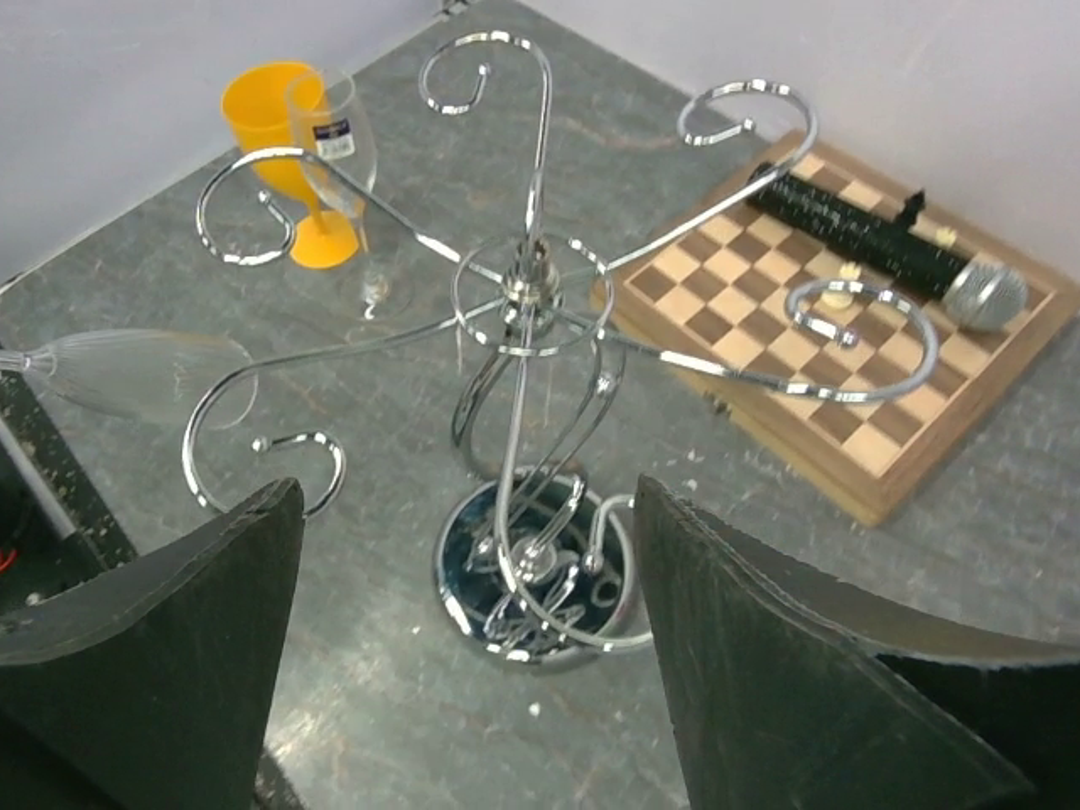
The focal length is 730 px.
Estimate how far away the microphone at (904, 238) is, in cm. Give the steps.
Real span ≈ 19.5 cm
Opposite edges: (801, 179), (1021, 306)
Span in pixels = √((1021 - 801)² + (306 - 179)²) = 254 px
Depth = focal length × real span / span in pixels = 730 × 19.5 / 254 = 56.0 cm
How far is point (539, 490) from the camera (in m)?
0.54
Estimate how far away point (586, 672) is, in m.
0.49
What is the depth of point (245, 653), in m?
0.11
